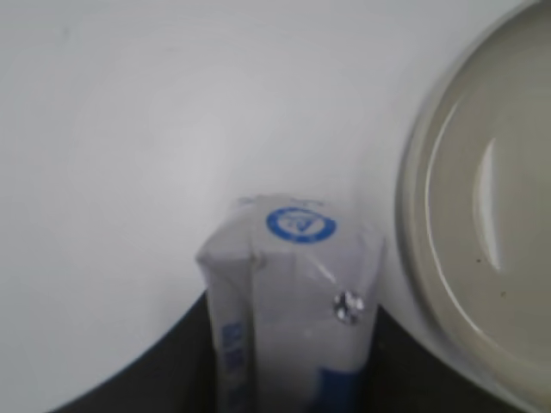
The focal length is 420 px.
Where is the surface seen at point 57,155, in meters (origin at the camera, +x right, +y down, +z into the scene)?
(-0.102, -0.018, 0.197)

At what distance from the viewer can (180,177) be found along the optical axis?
0.653 ft

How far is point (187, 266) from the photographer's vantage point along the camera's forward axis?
0.20m

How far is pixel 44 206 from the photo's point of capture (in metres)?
0.20

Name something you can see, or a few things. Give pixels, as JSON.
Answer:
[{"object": "carton", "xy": [288, 301]}]

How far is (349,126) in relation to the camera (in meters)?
0.20

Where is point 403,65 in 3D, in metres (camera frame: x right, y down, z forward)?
(0.061, -0.063, 0.207)

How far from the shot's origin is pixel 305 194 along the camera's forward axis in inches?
7.94

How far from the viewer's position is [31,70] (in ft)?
0.65

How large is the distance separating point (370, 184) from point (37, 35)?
17.1 cm

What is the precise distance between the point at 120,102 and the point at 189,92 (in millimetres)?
32

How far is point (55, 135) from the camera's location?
197 mm

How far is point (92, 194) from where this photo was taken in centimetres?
19.7

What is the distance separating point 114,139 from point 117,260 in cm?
5.6

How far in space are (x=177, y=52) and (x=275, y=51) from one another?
46 mm
